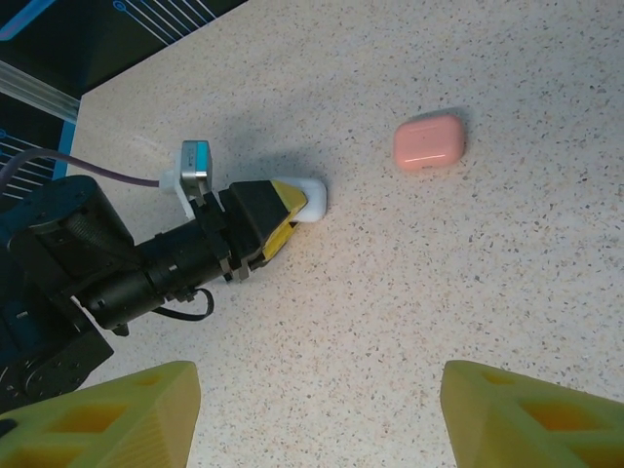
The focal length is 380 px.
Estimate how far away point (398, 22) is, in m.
0.390
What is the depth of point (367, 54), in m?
0.402
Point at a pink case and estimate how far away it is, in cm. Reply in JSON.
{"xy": [427, 141], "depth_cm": 32.1}
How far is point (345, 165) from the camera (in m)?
0.385
